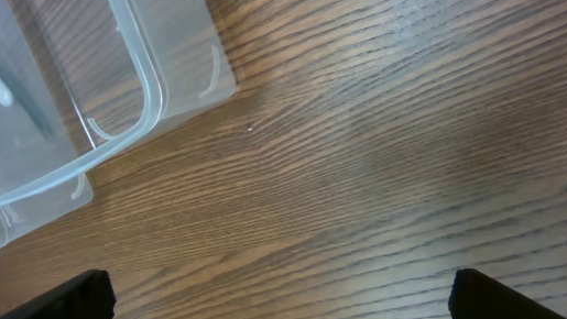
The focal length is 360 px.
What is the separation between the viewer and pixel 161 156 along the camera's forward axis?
0.956ft

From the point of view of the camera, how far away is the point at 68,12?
294 mm

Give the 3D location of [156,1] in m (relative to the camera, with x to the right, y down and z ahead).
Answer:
(-0.093, -0.116, 0.259)

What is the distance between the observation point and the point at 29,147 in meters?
0.356

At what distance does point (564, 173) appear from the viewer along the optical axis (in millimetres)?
189

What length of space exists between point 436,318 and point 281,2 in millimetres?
227

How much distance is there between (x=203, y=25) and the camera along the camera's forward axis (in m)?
0.249

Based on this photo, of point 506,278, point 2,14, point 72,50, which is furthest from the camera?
point 2,14

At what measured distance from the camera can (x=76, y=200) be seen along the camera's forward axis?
1.136ft

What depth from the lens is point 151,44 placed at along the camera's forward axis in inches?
10.62

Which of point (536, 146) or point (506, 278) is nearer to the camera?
point (536, 146)

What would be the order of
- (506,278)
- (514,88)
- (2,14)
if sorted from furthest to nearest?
(2,14)
(506,278)
(514,88)

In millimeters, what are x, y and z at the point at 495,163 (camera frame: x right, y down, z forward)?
(118, 2, 200)

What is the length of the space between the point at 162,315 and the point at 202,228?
4.38 inches

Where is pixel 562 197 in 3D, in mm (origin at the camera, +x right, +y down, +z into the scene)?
(149, 20, 192)

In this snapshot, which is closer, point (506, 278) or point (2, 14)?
point (506, 278)

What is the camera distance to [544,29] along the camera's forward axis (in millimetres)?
177

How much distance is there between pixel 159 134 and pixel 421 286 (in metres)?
0.222

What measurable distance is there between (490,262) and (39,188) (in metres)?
0.273

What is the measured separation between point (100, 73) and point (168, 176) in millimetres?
106

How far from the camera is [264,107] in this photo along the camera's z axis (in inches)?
9.66

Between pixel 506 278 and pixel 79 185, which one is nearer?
pixel 506 278

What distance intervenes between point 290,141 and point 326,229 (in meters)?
0.066
